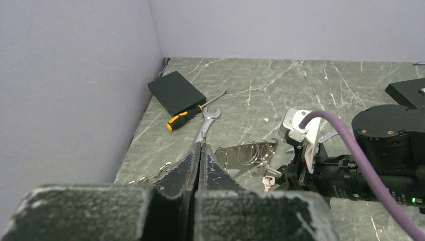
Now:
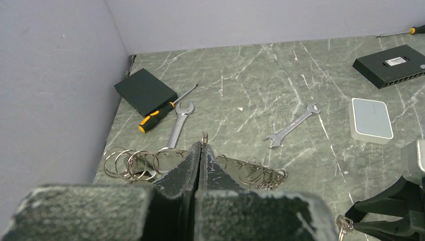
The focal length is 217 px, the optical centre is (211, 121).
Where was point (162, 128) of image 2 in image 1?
[188, 128]
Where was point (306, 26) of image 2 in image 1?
[339, 47]
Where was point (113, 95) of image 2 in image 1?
[145, 92]
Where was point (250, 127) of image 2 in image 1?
[274, 138]
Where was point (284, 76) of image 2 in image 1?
[313, 93]
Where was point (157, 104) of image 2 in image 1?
[186, 105]
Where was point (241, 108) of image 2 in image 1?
[266, 119]
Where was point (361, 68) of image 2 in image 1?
[394, 93]
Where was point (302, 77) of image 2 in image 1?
[331, 95]
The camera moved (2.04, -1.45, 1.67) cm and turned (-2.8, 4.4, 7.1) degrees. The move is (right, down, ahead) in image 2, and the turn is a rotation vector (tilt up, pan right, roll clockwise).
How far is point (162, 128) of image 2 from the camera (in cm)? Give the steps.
Same point in image 1: (188, 128)
Lens distortion: small
Without the rotation = (188, 128) rotated by (2.8, -4.4, -7.1) degrees = (171, 121)
Parallax in x = 171 - 162 = 9 px, too small to triangulate
Estimated depth: about 52.2 cm
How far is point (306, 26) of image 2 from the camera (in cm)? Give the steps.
Same point in image 1: (339, 47)
Lens distortion: small
Without the rotation = (339, 47) rotated by (2.8, -4.4, -7.1) degrees = (309, 24)
Parallax in x = 309 - 306 = 3 px, too small to triangulate
Estimated depth: about 65.6 cm
